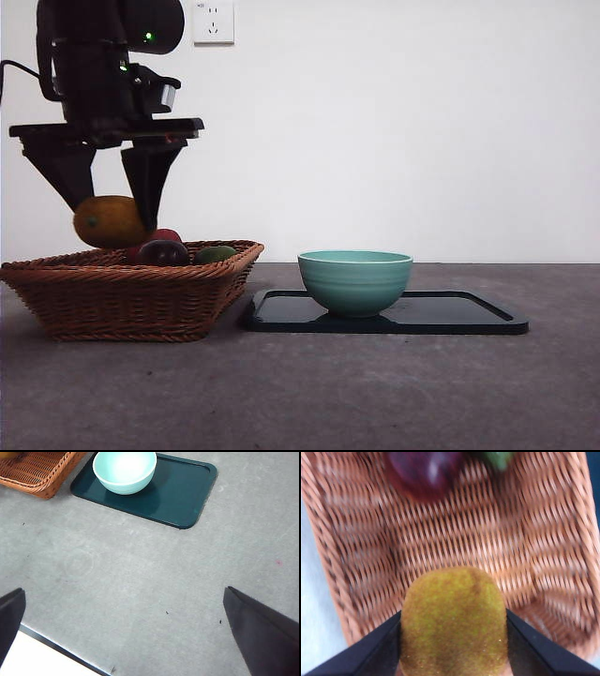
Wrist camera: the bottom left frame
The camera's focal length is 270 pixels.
Compute the distance between the fingertips and the plate at column 179, row 490.
Answer:
16.7 inches.
